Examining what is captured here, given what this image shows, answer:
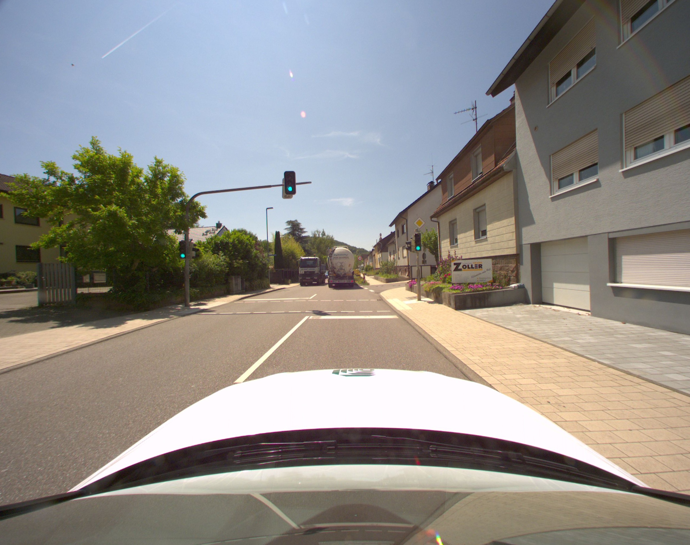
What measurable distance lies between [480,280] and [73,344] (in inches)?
481

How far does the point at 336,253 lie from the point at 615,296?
61.6ft

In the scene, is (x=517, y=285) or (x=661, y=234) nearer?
(x=661, y=234)

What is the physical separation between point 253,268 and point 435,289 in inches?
600

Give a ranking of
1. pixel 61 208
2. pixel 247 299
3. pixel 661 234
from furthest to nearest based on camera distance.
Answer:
pixel 247 299 → pixel 61 208 → pixel 661 234

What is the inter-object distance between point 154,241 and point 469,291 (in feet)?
44.1

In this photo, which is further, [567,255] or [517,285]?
[517,285]

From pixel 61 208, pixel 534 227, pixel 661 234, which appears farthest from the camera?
pixel 61 208

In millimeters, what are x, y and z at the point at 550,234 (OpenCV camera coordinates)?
(6271, -1125, 8062)

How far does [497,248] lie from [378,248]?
166 feet

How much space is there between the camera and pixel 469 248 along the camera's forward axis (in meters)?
13.5

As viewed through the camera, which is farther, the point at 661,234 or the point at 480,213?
the point at 480,213

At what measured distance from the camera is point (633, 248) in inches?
229

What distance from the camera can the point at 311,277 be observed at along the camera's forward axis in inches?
1202

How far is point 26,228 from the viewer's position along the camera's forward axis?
19416 mm

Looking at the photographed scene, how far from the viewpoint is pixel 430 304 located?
10.7 metres

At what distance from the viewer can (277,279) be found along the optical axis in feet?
106

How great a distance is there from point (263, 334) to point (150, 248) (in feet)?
30.0

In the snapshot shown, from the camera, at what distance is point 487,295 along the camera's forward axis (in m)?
9.34

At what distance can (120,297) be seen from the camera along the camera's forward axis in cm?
1066

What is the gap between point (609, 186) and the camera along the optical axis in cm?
616

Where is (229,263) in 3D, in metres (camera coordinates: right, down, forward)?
(-8.57, -0.53, 18.32)

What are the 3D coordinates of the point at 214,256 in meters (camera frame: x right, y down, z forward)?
(-9.47, -0.97, 18.07)
